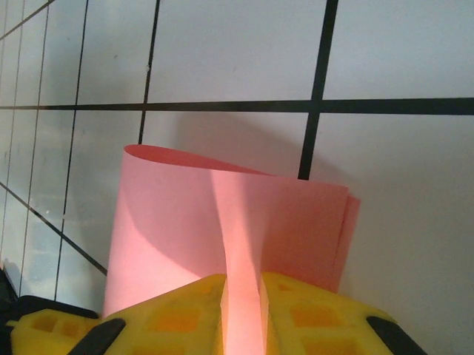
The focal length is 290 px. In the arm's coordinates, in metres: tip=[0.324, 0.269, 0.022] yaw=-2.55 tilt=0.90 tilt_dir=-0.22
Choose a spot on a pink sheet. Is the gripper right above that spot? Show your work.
Pink sheet: pixel (196, 217)
Spot straight below the gripper: (246, 287)
Error right in the image ≈ -0.014 m
Error up in the image ≈ 0.023 m
Image right, in the arm's axes = (cos(yaw), sin(yaw)) = (cos(-2.55), sin(-2.55)) = (-0.830, -0.558)
Image up, in the arm's axes = (-sin(yaw), cos(yaw)) = (0.558, -0.830)
Move = error right · image right + error up · image up = -0.014 · (-0.830, -0.558) + 0.023 · (0.558, -0.830) = (0.024, -0.011) m
Goal = tip + move = (0.324, 0.269) + (0.024, -0.011) = (0.348, 0.258) m
Length of the move = √(0.024² + (-0.011)²) = 0.026 m
Lined up (within 0.02 m)? 0.026 ≥ 0.02, so no
